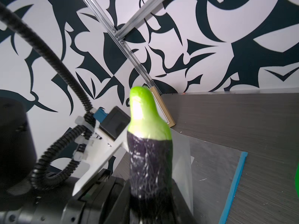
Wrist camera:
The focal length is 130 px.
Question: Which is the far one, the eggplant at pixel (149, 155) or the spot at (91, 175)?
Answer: spot at (91, 175)

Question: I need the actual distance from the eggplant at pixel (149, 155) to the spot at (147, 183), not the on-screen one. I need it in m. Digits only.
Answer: 0.013

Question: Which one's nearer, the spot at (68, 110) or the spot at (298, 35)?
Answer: spot at (298, 35)

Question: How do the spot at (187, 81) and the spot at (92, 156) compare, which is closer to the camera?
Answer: spot at (92, 156)

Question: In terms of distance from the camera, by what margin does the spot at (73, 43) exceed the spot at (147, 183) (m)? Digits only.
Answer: 0.507

